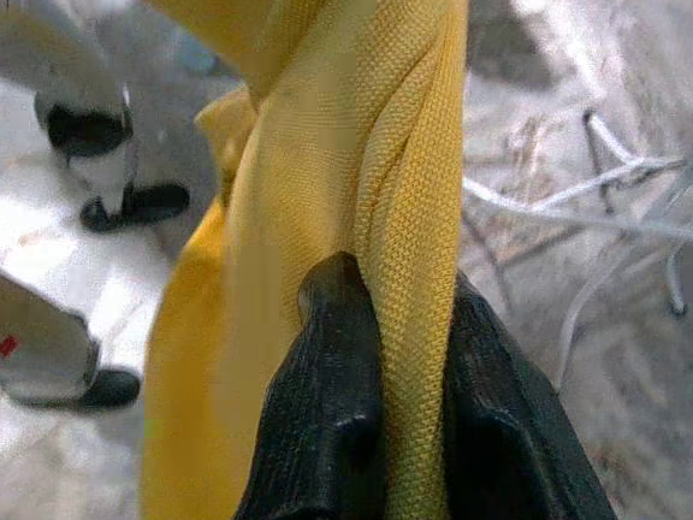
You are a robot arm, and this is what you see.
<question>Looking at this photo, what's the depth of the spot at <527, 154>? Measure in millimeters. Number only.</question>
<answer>1214</answer>
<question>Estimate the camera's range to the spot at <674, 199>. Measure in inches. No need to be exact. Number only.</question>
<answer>31</answer>
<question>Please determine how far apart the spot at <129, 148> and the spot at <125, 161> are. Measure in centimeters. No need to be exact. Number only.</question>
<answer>3</answer>
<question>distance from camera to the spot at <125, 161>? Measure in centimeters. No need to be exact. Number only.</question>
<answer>63</answer>
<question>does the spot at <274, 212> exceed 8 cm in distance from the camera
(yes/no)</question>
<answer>Yes</answer>
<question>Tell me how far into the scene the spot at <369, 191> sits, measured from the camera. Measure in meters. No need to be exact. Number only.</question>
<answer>0.07</answer>
